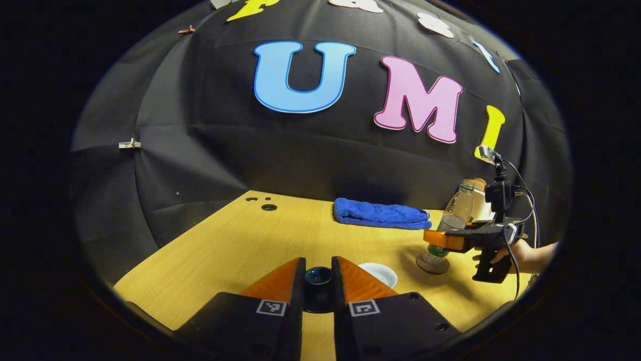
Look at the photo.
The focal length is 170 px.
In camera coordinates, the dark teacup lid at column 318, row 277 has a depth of 106 millimetres.
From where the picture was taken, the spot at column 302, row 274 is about 102 millimetres away.
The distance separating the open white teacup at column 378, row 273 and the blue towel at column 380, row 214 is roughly 367 millimetres.
